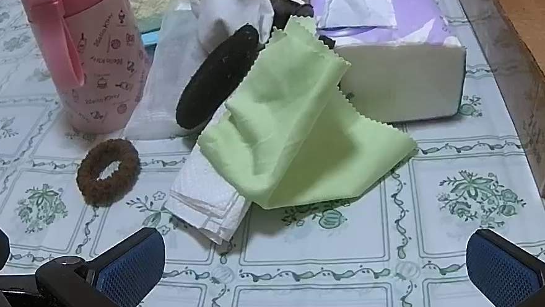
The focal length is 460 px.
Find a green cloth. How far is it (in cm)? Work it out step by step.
Position in the image: (291, 141)
Opposite edges: (247, 75), (351, 198)
Span in the image = √((351 - 247)² + (198 - 75)²) = 161 px
Real span ≈ 9.5 cm
Distance from the camera = focal length × real span / span in the image = 460 × 9.5 / 161 = 27.1 cm
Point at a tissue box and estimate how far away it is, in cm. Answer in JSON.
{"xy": [408, 71], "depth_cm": 29.1}
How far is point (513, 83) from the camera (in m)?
0.300
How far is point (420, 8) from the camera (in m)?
0.311
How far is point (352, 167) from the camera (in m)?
0.275
